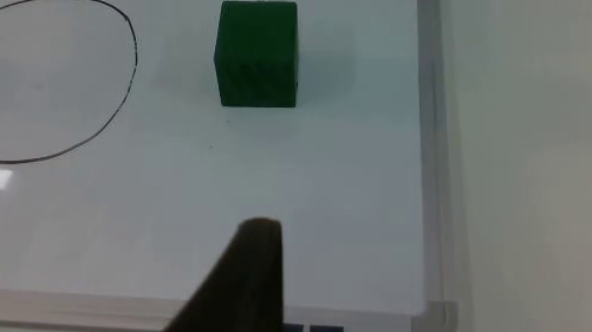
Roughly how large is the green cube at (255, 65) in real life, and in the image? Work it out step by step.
Actual size ≈ 6.8 cm
Endpoints: (255, 1), (255, 106)
Size in the image = 106 − 1 = 105 px
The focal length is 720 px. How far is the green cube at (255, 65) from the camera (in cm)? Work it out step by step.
Distance from the camera = focal length × actual size ÷ size in the image = 720 × 6.8 ÷ 105 = 46.6 cm
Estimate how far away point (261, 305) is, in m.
0.089
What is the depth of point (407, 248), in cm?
40.6
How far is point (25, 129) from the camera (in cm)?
46.9
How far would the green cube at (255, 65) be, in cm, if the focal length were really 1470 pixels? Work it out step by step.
Distance from the camera = focal length × actual size ÷ size in the image = 1470 × 6.8 ÷ 105 = 95.2 cm
